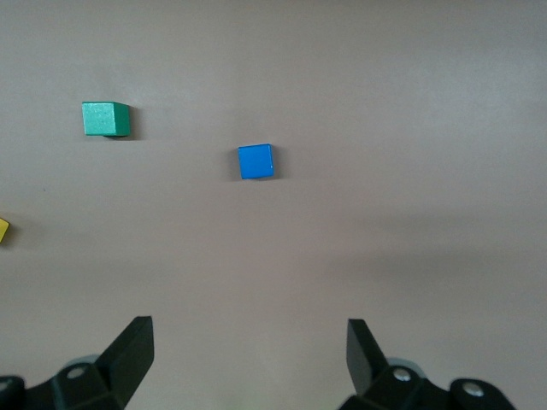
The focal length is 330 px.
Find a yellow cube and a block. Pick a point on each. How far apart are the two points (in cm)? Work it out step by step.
Yellow cube: pixel (4, 224), depth ≈ 56.7 cm
Block: pixel (105, 117), depth ≈ 49.4 cm
Difference across the image ≈ 26.9 cm
Depth difference = 56.7 - 49.4 = 7.3 cm
Distance = √(difference across the image² + depth difference²) = √(26.9² + 7.3²) = 27.9 cm
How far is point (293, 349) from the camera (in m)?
0.616
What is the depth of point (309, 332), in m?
0.609
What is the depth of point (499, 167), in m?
0.553
